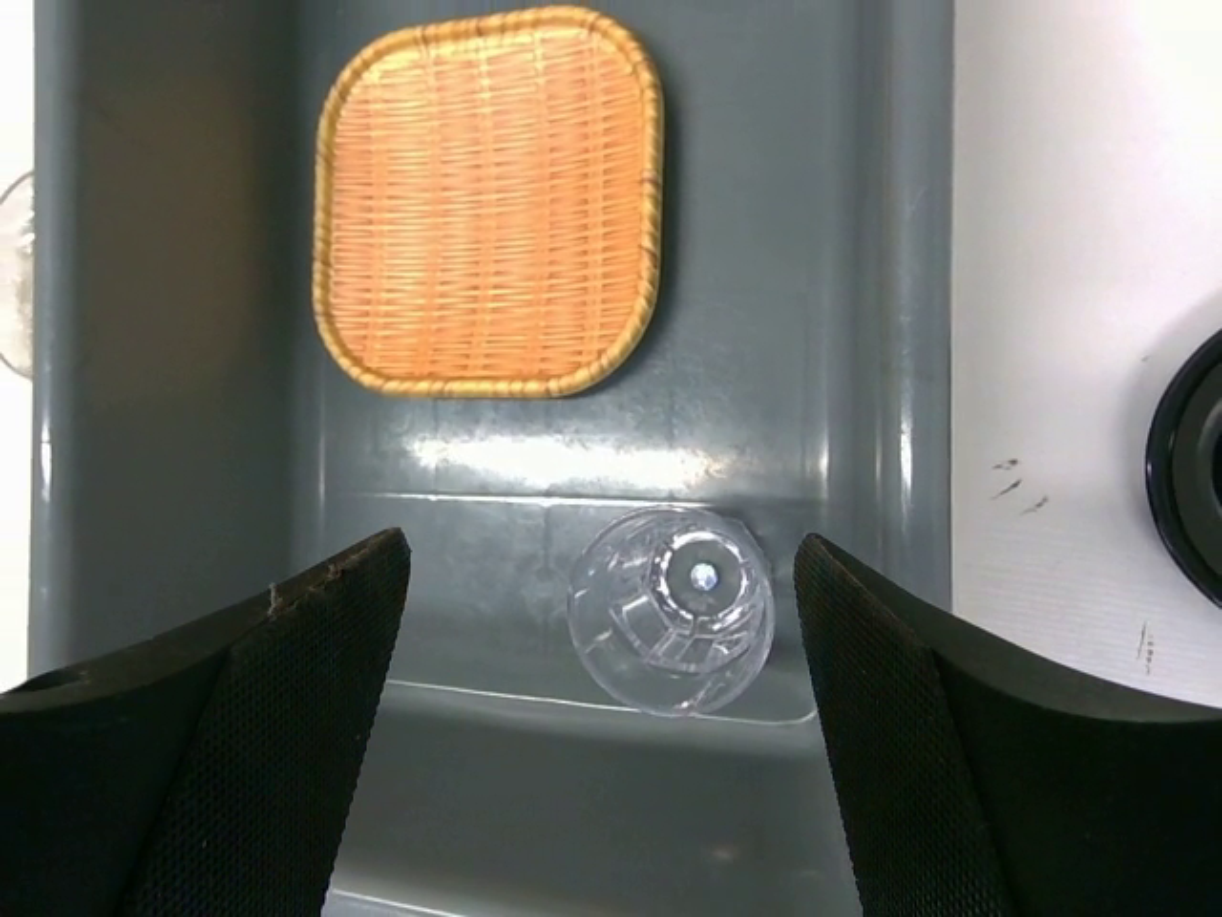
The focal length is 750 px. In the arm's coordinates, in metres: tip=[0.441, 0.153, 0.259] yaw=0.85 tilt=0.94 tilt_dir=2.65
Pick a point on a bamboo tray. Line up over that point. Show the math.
Bamboo tray: at (489, 176)
Where the gripper would land: (759, 509)
Offset right in the image ~ -0.138 m
Offset up in the image ~ 0.175 m
Image right, in the arm's axes = (cos(yaw), sin(yaw)) = (cos(0.85), sin(0.85)) = (0.660, 0.751)
Image up, in the arm's axes = (-sin(yaw), cos(yaw)) = (-0.751, 0.660)
Move = offset right * image right + offset up * image up = -0.138 * (0.660, 0.751) + 0.175 * (-0.751, 0.660) = (-0.223, 0.012) m
New position = tip + move = (0.441, 0.153) + (-0.223, 0.012) = (0.218, 0.165) m
Distance to move = sqrt((-0.223)**2 + 0.012**2) = 0.223 m
Lined up before moving (within 0.02 m)? 0.223 >= 0.02, so no
